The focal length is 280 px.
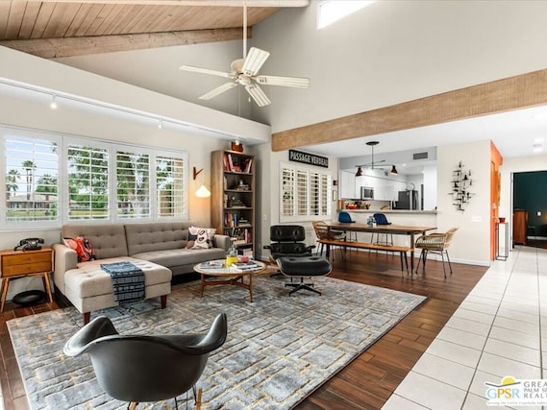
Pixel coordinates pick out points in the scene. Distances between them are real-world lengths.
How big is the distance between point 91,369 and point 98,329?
36.0 inches

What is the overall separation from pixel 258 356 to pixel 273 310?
3.41ft

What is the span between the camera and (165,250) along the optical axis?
4.82m

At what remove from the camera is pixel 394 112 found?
4.50m

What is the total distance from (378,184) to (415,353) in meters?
8.20

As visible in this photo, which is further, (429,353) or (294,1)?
(294,1)

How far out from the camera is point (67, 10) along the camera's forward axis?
3469 mm

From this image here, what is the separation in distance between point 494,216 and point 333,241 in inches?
148

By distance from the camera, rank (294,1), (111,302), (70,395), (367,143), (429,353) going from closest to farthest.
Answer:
1. (70,395)
2. (429,353)
3. (111,302)
4. (294,1)
5. (367,143)

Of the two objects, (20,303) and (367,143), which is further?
(367,143)

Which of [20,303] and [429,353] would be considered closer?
[429,353]

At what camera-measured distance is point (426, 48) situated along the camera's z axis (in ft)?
13.7

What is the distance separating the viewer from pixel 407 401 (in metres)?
1.84

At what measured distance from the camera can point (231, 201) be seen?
6112 mm

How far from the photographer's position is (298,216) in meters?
7.00

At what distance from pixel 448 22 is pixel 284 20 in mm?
3349

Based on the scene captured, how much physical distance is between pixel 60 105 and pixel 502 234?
9.90m

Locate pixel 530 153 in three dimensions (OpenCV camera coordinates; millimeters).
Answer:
(6567, -1331, 7498)

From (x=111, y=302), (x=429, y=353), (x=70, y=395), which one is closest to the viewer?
(x=70, y=395)

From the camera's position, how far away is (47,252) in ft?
11.5

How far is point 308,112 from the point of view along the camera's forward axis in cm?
568

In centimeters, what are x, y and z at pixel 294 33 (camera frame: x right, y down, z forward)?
(42, -351, 583)

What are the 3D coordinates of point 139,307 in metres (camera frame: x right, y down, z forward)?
(-1.63, 1.25, 3.41)
